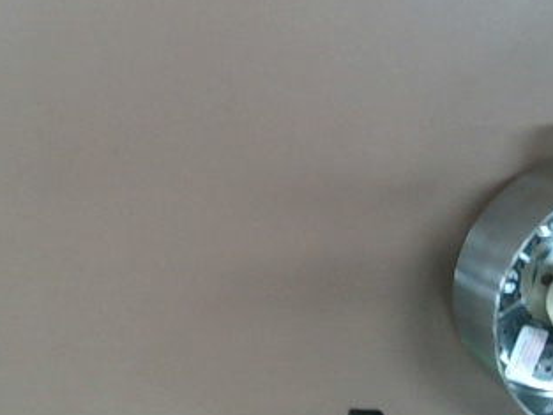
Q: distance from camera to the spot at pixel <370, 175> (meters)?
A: 0.605
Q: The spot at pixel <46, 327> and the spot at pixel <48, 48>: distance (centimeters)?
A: 23.9
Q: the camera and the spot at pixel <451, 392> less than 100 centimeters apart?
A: yes
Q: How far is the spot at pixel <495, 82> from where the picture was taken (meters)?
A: 0.607
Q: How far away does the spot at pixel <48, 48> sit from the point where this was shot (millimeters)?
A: 523
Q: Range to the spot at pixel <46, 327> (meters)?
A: 0.581
